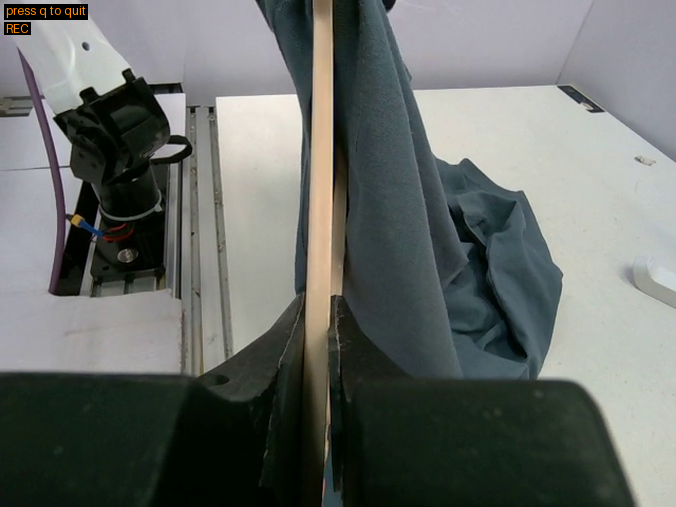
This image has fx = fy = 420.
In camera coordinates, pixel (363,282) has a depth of 184 millimeters.
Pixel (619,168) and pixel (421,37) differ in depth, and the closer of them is pixel (619,168).
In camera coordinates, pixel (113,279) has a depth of 413 millimeters.
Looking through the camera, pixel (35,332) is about 364 millimeters away.
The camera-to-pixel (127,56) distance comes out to 643 millimeters.
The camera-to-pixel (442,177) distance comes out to 555 millimeters.
